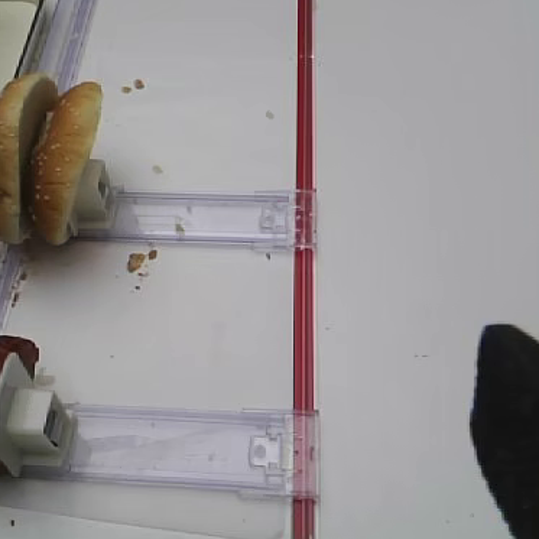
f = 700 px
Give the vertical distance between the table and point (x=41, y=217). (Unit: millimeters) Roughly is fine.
54 mm
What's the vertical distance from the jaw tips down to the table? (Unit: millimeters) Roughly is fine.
223 mm
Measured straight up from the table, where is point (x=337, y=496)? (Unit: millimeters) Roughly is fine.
0 mm
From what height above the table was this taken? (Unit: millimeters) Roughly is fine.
338 mm
